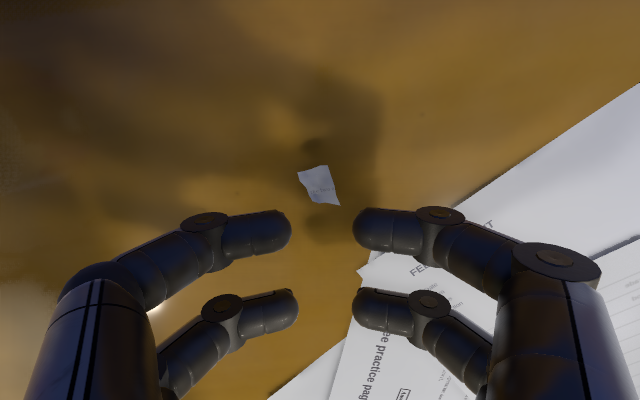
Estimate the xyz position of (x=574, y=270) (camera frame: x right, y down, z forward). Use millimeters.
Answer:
(58, 16, 67)

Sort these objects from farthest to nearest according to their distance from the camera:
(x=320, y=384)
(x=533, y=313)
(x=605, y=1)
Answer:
(x=320, y=384), (x=605, y=1), (x=533, y=313)

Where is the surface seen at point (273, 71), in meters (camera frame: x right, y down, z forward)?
(-0.020, -0.055, 0.127)

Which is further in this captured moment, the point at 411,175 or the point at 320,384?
the point at 320,384

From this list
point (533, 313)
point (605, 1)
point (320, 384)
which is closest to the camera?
point (533, 313)

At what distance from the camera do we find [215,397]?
0.20 m

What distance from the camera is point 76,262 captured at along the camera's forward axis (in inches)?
6.38

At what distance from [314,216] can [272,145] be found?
0.134 ft

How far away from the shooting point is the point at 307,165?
141 millimetres

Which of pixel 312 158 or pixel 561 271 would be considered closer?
pixel 561 271

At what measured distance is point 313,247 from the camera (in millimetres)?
157

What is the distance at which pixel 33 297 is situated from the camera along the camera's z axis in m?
0.17

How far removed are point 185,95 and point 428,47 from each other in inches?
4.18

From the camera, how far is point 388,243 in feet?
0.33

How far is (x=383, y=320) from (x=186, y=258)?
2.94 inches

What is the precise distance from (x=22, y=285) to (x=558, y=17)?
295 millimetres

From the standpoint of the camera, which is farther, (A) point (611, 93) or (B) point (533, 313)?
(A) point (611, 93)

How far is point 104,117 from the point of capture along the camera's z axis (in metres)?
0.14

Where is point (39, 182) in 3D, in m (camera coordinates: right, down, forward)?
(-0.138, -0.009, 0.146)

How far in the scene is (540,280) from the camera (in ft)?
0.21

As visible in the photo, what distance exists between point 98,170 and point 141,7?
0.251ft

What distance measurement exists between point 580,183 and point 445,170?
65 mm

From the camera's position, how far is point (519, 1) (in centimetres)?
11.7
